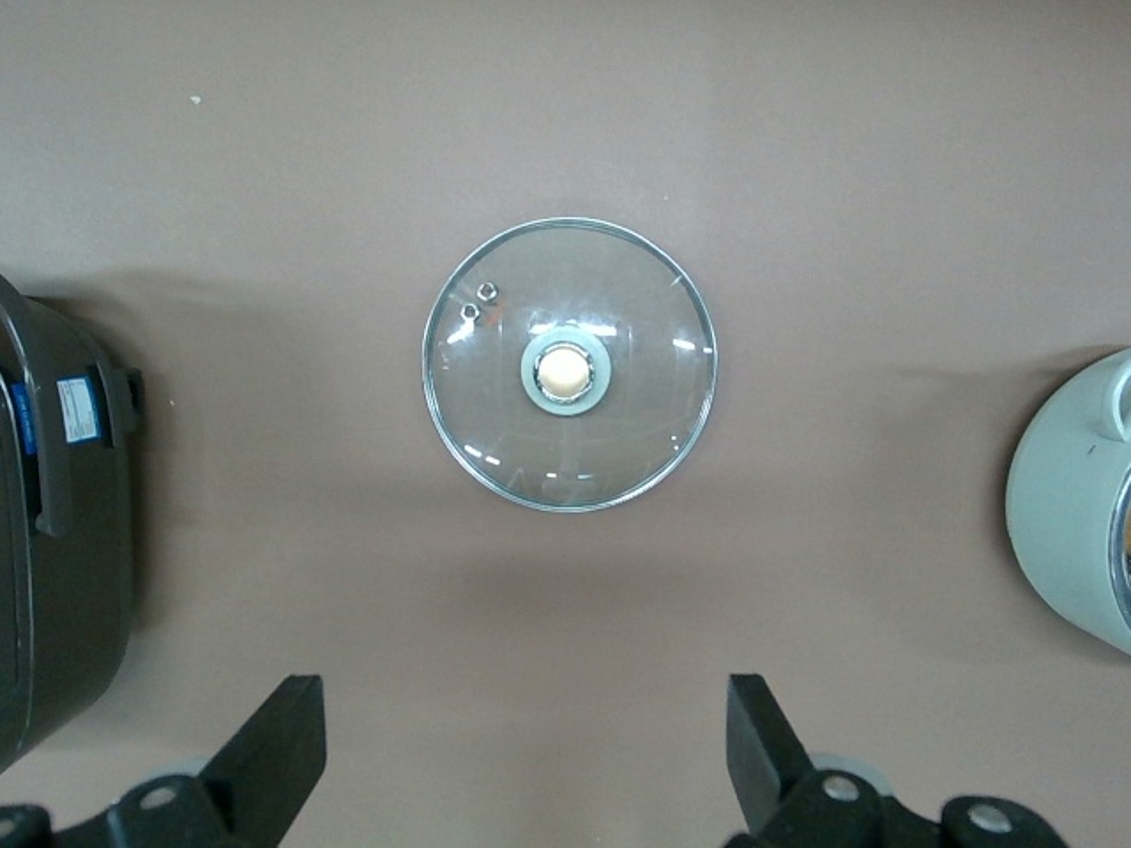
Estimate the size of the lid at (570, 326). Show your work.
True size ≈ 23.8 cm
Edges: (570, 219), (570, 511)
Size in the image = 511 - 219 = 292 px
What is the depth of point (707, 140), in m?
0.536
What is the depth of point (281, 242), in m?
0.554
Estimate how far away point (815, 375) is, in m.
0.559
